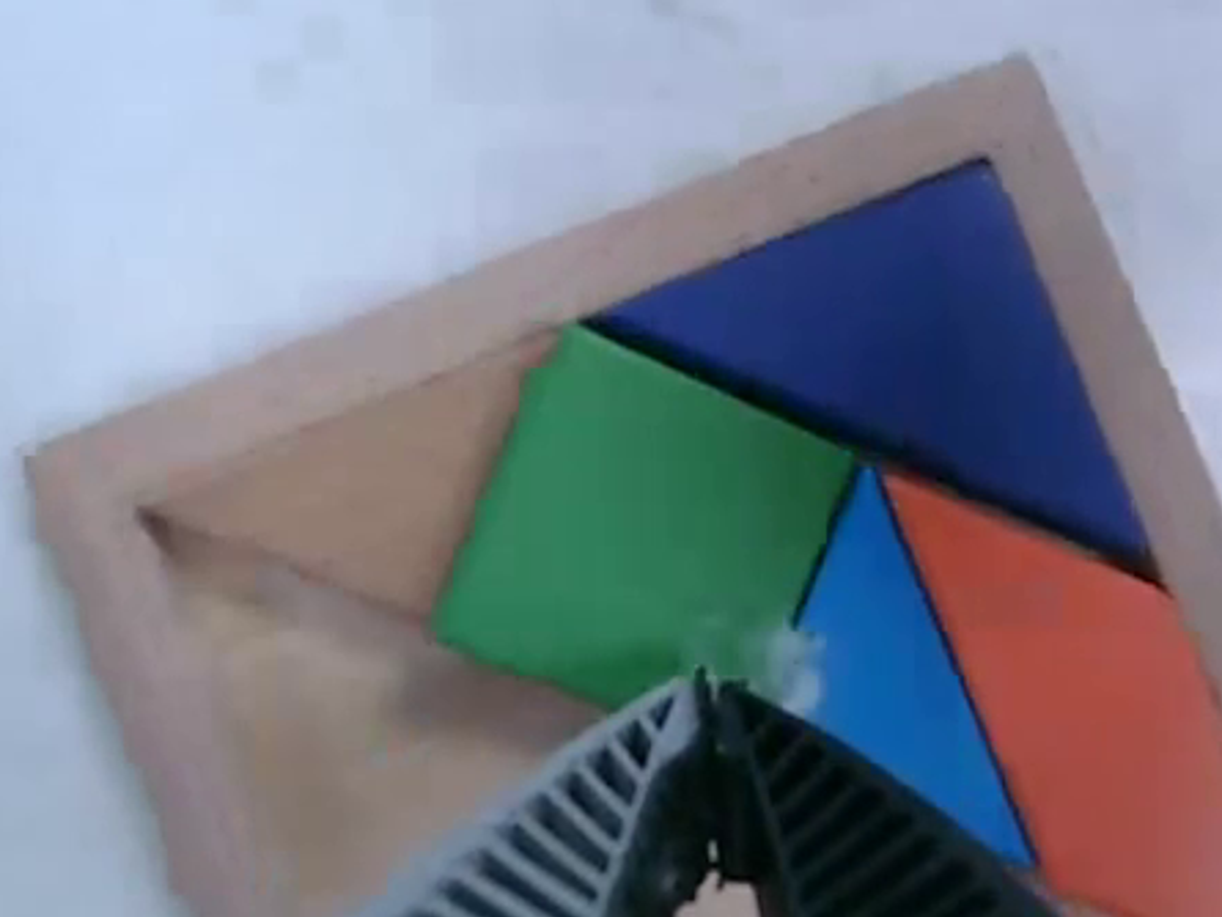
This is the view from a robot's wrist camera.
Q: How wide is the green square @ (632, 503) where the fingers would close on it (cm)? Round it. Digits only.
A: 4
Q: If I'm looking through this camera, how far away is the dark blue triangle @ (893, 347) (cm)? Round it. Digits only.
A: 14
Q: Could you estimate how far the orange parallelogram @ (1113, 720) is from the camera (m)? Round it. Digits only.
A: 0.14
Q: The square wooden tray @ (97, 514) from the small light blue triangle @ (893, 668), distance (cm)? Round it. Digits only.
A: 9
